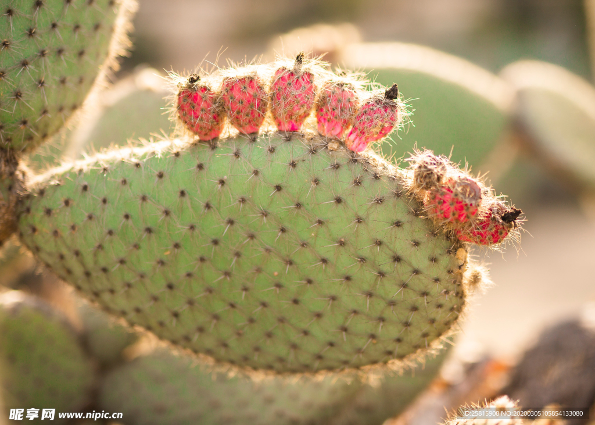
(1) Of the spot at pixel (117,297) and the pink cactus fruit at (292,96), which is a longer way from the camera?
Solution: The spot at pixel (117,297).
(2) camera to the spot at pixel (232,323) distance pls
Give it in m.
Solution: 0.334 m.
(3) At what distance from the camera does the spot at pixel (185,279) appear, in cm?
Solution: 32.6 cm.
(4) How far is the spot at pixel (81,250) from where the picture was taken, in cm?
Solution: 33.2 cm.
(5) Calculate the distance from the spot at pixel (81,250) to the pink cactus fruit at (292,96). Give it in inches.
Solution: 5.6 in.
